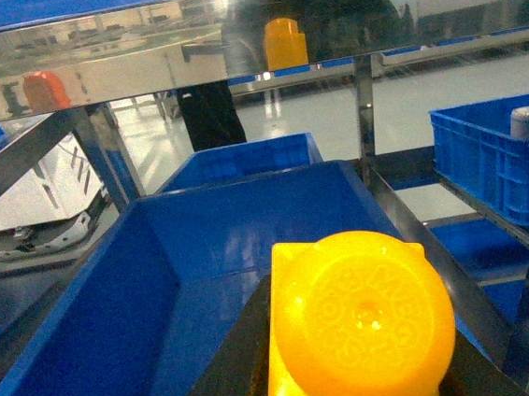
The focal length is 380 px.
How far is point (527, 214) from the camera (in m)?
0.647
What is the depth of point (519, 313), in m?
0.330
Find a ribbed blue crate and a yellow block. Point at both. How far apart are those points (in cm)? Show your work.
Ribbed blue crate: pixel (238, 161), depth ≈ 100.2 cm
Yellow block: pixel (363, 326), depth ≈ 6.1 cm
Gap across the image ≈ 21.5 cm
Depth gap = 100.2 − 6.1 = 94.1 cm
Straight-line distance = √(gap across the image² + depth gap²) = √(21.5² + 94.1²) = 96.5 cm
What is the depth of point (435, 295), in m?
0.062
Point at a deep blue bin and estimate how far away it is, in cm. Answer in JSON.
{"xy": [176, 263], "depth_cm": 63.9}
